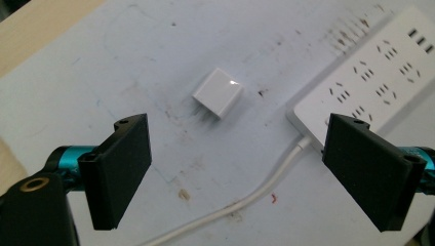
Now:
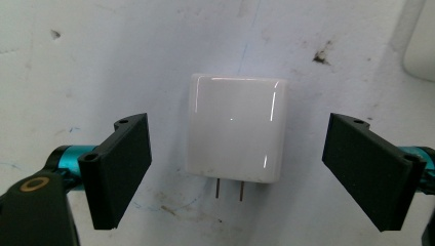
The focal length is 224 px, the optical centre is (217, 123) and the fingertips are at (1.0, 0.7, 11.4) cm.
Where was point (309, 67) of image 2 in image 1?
[255, 93]
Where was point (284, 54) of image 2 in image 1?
[249, 84]
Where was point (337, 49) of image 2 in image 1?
[268, 94]
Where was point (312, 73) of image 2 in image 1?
[255, 96]
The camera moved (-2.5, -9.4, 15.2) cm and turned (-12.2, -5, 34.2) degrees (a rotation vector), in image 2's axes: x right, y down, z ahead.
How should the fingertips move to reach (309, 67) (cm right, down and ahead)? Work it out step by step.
Same point in image 1: (255, 93)
Lens distortion: small
Corrected for the turn = (255, 93) rotated by (12.2, 5, -34.2) degrees = (237, 20)
Disparity in x = 237 − 309 = -72 px
Pixels from centre = 237 − 217 = 20 px
Depth = (focal length × move right − pixels from centre × move ahead) ÷ disparity = (224 × (-2.5) − 20 × 15.2) ÷ (-72) = (-560 − 304) ÷ (-72) = -864 ÷ (-72) = 12.0 cm
Right of the camera = (x − centre x) × depth ÷ focal length = (309 − 217) × 12.0 ÷ 224 = 4.9 cm
Down from the camera = (y − centre y) × depth ÷ focal length = (67 − 123) × 12.0 ÷ 224 = -3.0 cm
Offset = (right, down, depth) − fingertips = (4.9, -3.0, 12.0) − (1.0, 0.7, 11.4) = (3.9, -3.7, 0.6) cm
Between the fingers? no
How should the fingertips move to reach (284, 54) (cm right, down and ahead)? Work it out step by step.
Same point in image 1: (249, 84)
Lens distortion: small
Corrected for the turn = (249, 84) rotated by (12.2, 5, -34.2) degrees = (227, 16)
Disparity in x = 227 − 284 = -57 px
Pixels from centre = 227 − 217 = 10 px
Depth = (focal length × move right − pixels from centre × move ahead) ÷ disparity = (224 × (-2.5) − 10 × 15.2) ÷ (-57) = (-560 − 152) ÷ (-57) = -712 ÷ (-57) = 12.5 cm
Right of the camera = (x − centre x) × depth ÷ focal length = (284 − 217) × 12.5 ÷ 224 = 3.7 cm
Down from the camera = (y − centre y) × depth ÷ focal length = (54 − 123) × 12.5 ÷ 224 = -3.9 cm
Offset = (right, down, depth) − fingertips = (3.7, -3.9, 12.5) − (1.0, 0.7, 11.4) = (2.7, -4.6, 1.1) cm
Between the fingers? no
